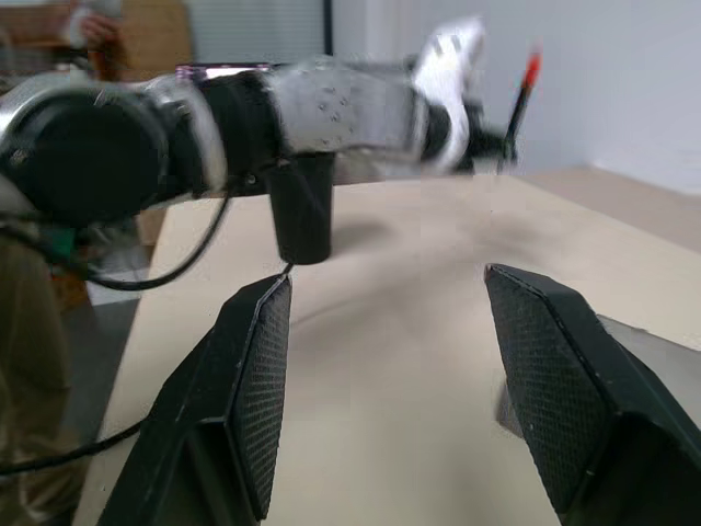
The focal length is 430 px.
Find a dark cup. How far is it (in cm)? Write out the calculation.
Position in the image: (300, 185)
Opposite edges: (272, 209), (331, 209)
Apparent span = 331 − 272 = 59 px
Real span ≈ 6.1 cm
Depth = focal length × real span / apparent span = 430 × 6.1 / 59 = 44.5 cm
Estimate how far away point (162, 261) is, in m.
0.475
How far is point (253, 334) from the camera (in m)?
0.071
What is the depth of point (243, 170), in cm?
25.2
